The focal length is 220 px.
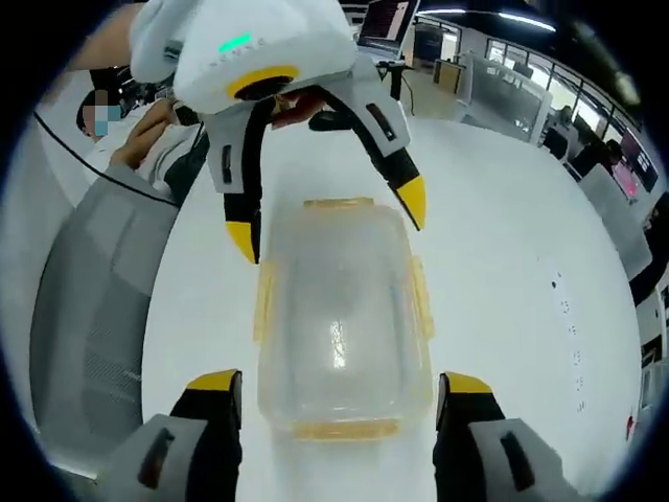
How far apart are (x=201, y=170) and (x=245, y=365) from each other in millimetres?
401

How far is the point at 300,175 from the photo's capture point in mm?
322

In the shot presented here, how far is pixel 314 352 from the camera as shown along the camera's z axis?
0.634 ft

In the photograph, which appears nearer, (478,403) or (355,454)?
(478,403)

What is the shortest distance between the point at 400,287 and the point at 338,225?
0.106 metres

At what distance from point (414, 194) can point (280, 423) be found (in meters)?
0.217

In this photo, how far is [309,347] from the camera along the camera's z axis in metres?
0.196

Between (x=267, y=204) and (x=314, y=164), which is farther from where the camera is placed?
(x=314, y=164)

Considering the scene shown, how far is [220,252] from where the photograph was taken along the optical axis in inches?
10.14

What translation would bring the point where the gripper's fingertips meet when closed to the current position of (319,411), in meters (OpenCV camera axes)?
(-0.025, 0.073, 0.038)

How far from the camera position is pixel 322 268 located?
0.778ft

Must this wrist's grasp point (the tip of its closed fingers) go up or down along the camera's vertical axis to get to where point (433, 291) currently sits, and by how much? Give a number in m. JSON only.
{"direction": "up", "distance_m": 0.030}

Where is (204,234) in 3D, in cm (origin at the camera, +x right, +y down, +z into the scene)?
(-18.8, -4.6, 27.5)

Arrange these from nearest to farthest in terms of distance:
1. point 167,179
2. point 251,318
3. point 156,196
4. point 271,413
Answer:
point 271,413
point 251,318
point 156,196
point 167,179

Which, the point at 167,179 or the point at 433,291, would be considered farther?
the point at 167,179

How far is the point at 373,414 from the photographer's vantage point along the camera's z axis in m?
0.161

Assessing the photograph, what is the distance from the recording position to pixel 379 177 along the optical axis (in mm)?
310

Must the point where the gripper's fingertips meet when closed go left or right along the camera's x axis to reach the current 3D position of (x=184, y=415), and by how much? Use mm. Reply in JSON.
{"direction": "left", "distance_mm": 66}

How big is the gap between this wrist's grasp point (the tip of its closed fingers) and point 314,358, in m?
0.076

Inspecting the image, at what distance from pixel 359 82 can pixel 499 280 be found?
0.834ft

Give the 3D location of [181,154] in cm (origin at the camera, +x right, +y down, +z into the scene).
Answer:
(-56.1, -41.2, 58.1)

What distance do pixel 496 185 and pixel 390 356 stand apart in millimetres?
353

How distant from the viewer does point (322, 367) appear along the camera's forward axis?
18.6 centimetres

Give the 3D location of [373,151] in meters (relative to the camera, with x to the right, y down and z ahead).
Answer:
(0.023, -0.068, 0.116)

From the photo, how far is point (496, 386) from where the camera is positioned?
0.157 m

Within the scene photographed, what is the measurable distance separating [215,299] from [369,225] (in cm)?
20.2

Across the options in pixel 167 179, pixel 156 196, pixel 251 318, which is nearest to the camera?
pixel 251 318
